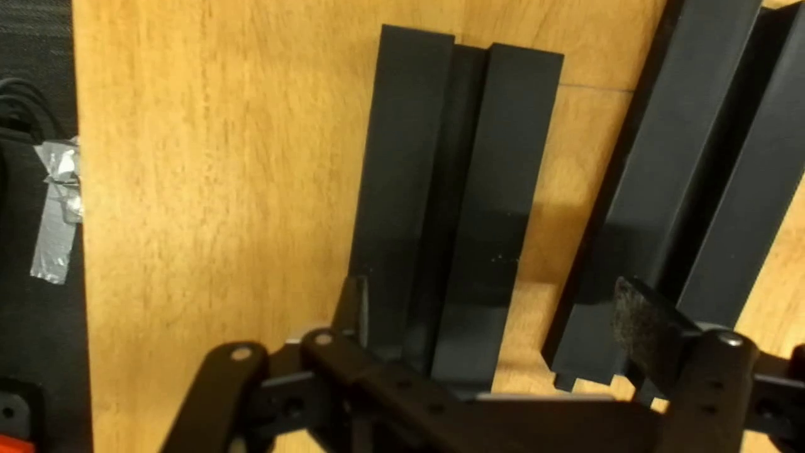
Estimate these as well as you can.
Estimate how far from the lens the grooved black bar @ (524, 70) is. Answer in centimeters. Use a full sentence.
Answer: Relative to the camera, the grooved black bar @ (524, 70) sits at a depth of 16.1 cm.
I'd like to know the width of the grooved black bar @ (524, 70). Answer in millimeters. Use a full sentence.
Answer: The width of the grooved black bar @ (524, 70) is 25 mm.
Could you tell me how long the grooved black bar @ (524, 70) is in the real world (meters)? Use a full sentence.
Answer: The maximum extent of the grooved black bar @ (524, 70) is roughly 0.133 m.
